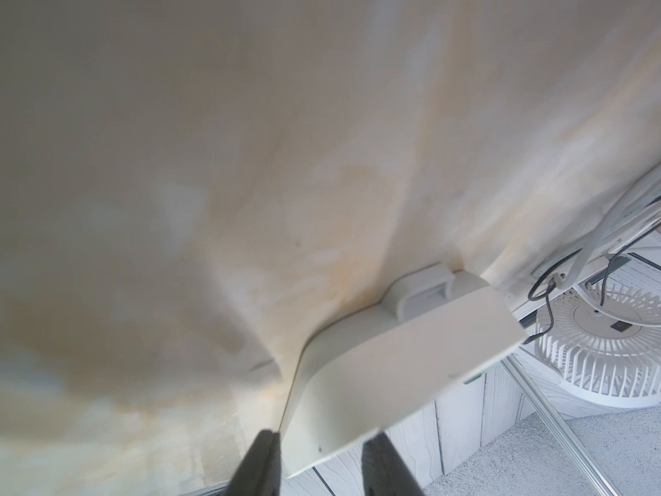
Taken left-right from the claw, the small white fan is located 31.8 cm to the right.
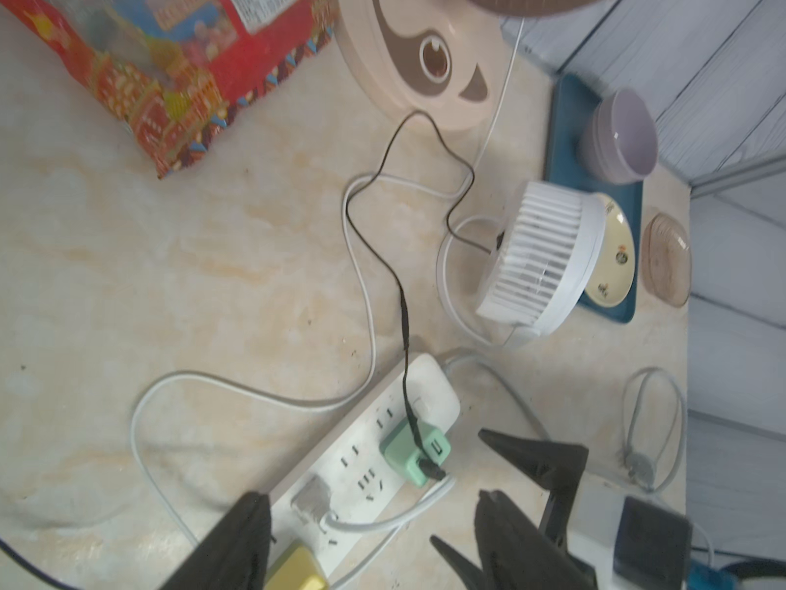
Taken left-right from the claw, the green adapter is located 3.3 cm to the right.
